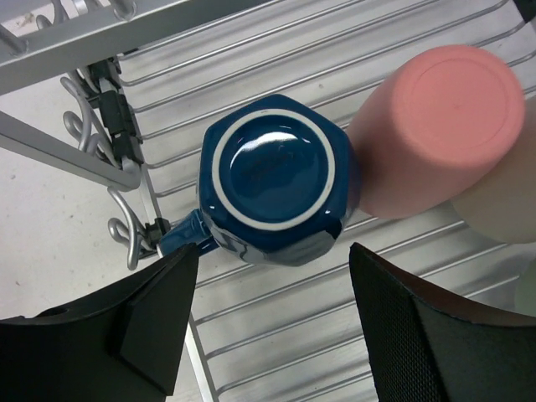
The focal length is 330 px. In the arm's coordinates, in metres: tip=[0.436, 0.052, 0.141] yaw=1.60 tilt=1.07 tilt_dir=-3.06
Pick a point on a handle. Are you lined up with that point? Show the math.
Handle: pixel (193, 230)
Going straight down, the gripper lands at: (271, 245)
Gap right in the image ≈ -0.043 m
Gap up in the image ≈ 0.009 m
Image right, in the arm's axes = (cos(yaw), sin(yaw)) = (cos(1.60), sin(1.60)) = (-0.029, 1.000)
Image up, in the arm's axes = (-sin(yaw), cos(yaw)) = (-1.000, -0.029)
Move = gap right * image right + gap up * image up = -0.043 * (-0.029, 1.000) + 0.009 * (-1.000, -0.029) = (-0.008, -0.043) m
Goal = tip + move = (0.436, 0.052) + (-0.008, -0.043) = (0.428, 0.009) m
Length of the move = sqrt((-0.008)^2 + (-0.043)^2) = 0.044 m
Lined up (within 0.02 m)? 0.044 >= 0.02, so no
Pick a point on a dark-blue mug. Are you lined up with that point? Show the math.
Dark-blue mug: pixel (280, 182)
Going straight down, the gripper lands at: (271, 245)
Gap right in the image ≈ 0.006 m
Gap up in the image ≈ 0.022 m
Image right, in the arm's axes = (cos(yaw), sin(yaw)) = (cos(1.60), sin(1.60)) = (-0.029, 1.000)
Image up, in the arm's axes = (-sin(yaw), cos(yaw)) = (-1.000, -0.029)
Move = gap right * image right + gap up * image up = 0.006 * (-0.029, 1.000) + 0.022 * (-1.000, -0.029) = (-0.022, 0.005) m
Goal = tip + move = (0.436, 0.052) + (-0.022, 0.005) = (0.414, 0.057) m
Length of the move = sqrt((-0.022)^2 + 0.005^2) = 0.023 m
Lined up (within 0.02 m)? 0.023 >= 0.02, so no
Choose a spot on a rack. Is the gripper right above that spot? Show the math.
Rack: pixel (274, 334)
Going straight down, the gripper lands at: (271, 245)
Gap right in the image ≈ -0.012 m
Gap up in the image ≈ -0.063 m
Image right, in the arm's axes = (cos(yaw), sin(yaw)) = (cos(1.60), sin(1.60)) = (-0.029, 1.000)
Image up, in the arm's axes = (-sin(yaw), cos(yaw)) = (-1.000, -0.029)
Move = gap right * image right + gap up * image up = -0.012 * (-0.029, 1.000) + (-0.063) * (-1.000, -0.029) = (0.063, -0.010) m
Goal = tip + move = (0.436, 0.052) + (0.063, -0.010) = (0.499, 0.042) m
Length of the move = sqrt(0.063^2 + (-0.010)^2) = 0.064 m
Lined up (within 0.02 m)? 0.064 >= 0.02, so no
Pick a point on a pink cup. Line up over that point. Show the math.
Pink cup: pixel (441, 121)
Going straight down, the gripper lands at: (271, 245)
Gap right in the image ≈ 0.069 m
Gap up in the image ≈ 0.047 m
Image right, in the arm's axes = (cos(yaw), sin(yaw)) = (cos(1.60), sin(1.60)) = (-0.029, 1.000)
Image up, in the arm's axes = (-sin(yaw), cos(yaw)) = (-1.000, -0.029)
Move = gap right * image right + gap up * image up = 0.069 * (-0.029, 1.000) + 0.047 * (-1.000, -0.029) = (-0.049, 0.068) m
Goal = tip + move = (0.436, 0.052) + (-0.049, 0.068) = (0.387, 0.120) m
Length of the move = sqrt((-0.049)^2 + 0.068^2) = 0.084 m
Lined up to begin with (within 0.02 m)? 0.084 >= 0.02, so no
